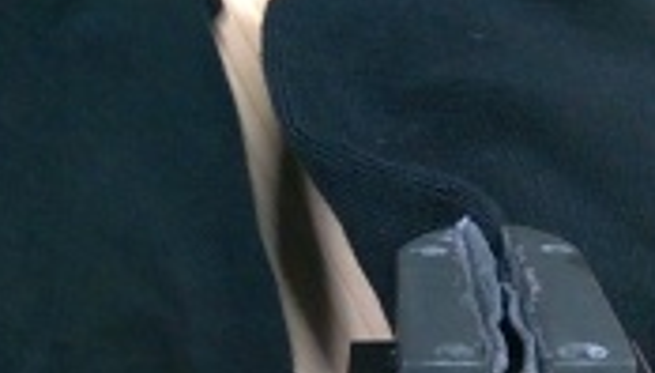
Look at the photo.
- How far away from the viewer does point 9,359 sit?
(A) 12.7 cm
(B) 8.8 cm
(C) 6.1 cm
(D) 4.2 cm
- A
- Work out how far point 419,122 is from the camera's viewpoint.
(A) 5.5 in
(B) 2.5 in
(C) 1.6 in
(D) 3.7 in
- A
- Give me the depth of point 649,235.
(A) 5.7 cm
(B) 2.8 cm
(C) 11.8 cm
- C
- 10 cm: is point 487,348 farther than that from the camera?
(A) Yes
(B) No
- B
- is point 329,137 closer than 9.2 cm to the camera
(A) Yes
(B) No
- B
